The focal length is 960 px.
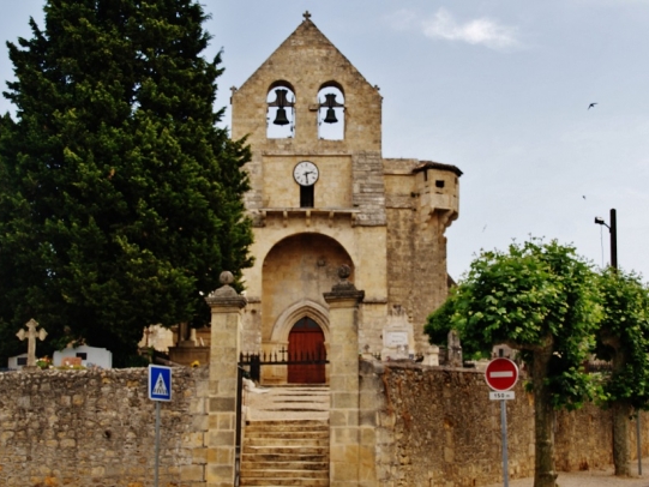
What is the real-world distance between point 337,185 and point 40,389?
18932 millimetres

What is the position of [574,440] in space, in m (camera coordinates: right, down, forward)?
(6.98, 5.52, 26.80)

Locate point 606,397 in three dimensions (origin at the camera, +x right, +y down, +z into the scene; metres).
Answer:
(6.60, 3.61, 22.43)

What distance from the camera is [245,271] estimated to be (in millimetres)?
33311

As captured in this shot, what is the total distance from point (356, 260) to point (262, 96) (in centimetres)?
695

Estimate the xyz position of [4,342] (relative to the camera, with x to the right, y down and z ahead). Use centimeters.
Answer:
(-748, 231, 2235)

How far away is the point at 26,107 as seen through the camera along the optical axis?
909 inches

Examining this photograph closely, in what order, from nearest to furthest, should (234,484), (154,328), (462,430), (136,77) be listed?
(234,484)
(462,430)
(136,77)
(154,328)

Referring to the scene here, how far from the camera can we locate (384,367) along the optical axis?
16266 mm

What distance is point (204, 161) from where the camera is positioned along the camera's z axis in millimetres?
23420

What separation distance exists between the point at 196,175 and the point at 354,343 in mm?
8194

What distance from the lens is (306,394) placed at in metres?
22.1

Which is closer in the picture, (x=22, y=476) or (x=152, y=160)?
(x=22, y=476)

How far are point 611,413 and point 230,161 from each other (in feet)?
49.6

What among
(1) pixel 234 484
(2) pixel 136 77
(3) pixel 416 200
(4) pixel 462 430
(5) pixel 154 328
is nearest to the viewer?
(1) pixel 234 484

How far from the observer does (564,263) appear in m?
20.4

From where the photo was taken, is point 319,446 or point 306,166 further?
point 306,166

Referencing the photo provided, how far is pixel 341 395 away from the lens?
636 inches

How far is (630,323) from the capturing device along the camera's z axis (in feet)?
80.4

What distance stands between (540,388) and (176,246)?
345 inches

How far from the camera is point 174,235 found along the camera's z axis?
2225 cm

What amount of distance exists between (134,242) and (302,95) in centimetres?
1457

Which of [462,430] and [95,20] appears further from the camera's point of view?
[95,20]
